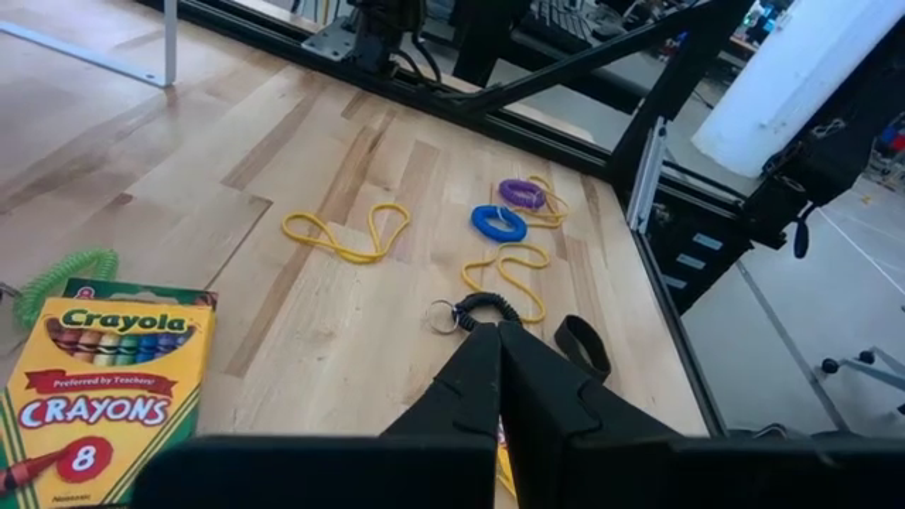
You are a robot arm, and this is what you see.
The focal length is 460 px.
Would the crayon box seen at x=106, y=382 need to move right or left in this photo to end up aligned with the gripper? Answer: Right
State which way the green coil seen at x=65, y=276 must move sideways for it to be horizontally centred in the photo. Answer: Right
Looking at the picture, is the crayon box seen at x=106, y=382 down or up from the green coil seen at x=65, y=276? Just say which. Answer: Down
